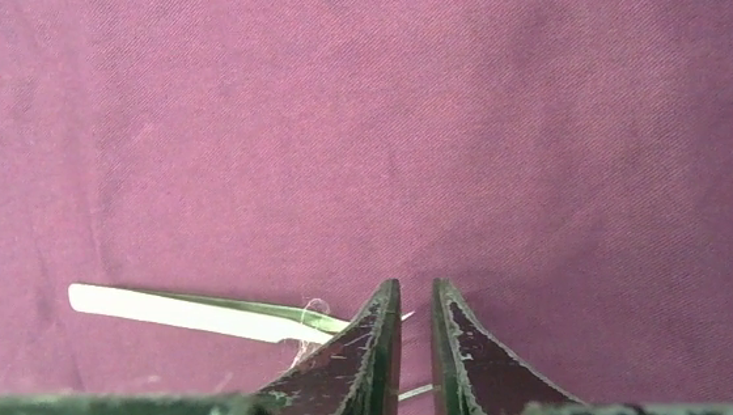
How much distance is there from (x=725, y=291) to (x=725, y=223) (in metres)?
0.017

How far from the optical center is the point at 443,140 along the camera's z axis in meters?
0.153

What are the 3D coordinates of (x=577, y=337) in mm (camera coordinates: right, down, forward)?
(57, 35, 147)

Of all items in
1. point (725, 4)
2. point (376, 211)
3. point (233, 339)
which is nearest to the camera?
point (725, 4)

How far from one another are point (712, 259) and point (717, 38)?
54 mm

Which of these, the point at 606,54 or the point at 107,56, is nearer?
the point at 606,54

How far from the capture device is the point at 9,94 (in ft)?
0.651

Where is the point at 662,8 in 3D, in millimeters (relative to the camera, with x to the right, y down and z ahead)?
(72, -48, 129)

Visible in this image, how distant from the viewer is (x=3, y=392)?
0.219 metres

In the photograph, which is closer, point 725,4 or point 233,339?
point 725,4

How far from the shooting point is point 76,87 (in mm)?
189

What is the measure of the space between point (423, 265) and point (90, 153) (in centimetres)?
11.3

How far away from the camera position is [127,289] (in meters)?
0.194

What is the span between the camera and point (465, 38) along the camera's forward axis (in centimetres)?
14.7

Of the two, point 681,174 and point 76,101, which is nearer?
point 681,174

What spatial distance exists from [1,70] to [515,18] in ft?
0.543

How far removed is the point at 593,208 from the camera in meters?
0.141

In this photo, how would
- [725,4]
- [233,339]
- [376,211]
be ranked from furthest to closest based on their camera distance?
[233,339] > [376,211] > [725,4]

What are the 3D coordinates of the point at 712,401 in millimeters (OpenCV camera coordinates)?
(90, 51, 136)

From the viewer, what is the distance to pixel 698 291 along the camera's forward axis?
13.4cm

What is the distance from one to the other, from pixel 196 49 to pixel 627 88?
122 millimetres

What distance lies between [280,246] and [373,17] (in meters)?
0.071

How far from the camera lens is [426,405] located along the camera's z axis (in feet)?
0.539
